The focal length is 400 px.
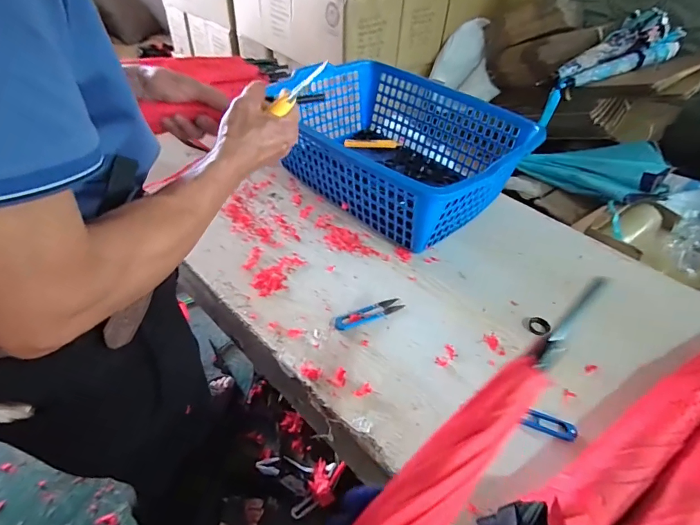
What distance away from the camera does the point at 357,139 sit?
0.96 m

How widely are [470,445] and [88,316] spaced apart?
29.5cm

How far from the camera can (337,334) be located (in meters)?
0.58

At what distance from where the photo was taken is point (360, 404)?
1.678 feet

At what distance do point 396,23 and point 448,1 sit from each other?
0.26 metres

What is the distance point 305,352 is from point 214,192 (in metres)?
0.27

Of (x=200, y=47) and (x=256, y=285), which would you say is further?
(x=200, y=47)

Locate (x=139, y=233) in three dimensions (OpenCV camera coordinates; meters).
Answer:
(-0.162, -0.023, 0.310)

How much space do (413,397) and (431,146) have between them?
0.60m

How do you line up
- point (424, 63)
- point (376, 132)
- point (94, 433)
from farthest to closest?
point (424, 63), point (376, 132), point (94, 433)

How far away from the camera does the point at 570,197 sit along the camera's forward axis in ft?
4.27

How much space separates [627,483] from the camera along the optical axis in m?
0.41

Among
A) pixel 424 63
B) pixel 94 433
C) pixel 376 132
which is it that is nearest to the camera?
pixel 94 433

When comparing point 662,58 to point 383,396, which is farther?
point 662,58

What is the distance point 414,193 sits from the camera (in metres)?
0.60

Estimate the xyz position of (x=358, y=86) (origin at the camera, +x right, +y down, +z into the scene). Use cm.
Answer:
(2.0, -40.9, 93.8)

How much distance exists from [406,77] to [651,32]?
3.669ft

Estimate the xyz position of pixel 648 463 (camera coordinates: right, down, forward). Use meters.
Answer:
(0.319, 0.215, 0.432)

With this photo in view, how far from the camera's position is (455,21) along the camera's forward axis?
60.62 inches

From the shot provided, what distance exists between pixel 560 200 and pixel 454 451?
121.5 centimetres

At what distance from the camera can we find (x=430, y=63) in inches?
61.90

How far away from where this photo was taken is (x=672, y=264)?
111.3cm

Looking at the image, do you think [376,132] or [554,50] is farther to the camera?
[554,50]
